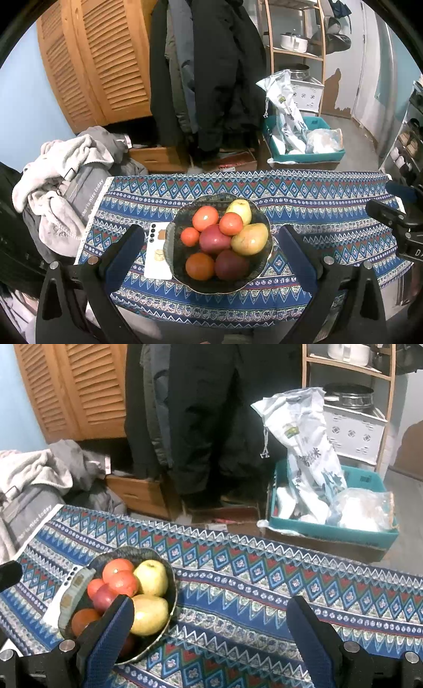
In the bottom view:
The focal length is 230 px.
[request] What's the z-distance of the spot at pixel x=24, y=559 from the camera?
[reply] Around 482mm.
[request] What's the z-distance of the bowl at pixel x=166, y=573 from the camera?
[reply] Around 379mm.
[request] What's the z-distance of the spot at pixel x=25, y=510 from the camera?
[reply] Around 543mm.
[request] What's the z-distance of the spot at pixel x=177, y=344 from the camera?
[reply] Around 455mm.
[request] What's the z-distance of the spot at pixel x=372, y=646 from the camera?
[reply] Around 278mm.
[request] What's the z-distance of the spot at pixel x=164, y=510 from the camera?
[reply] Around 1006mm.
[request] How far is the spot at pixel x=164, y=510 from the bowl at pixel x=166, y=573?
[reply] Around 651mm.
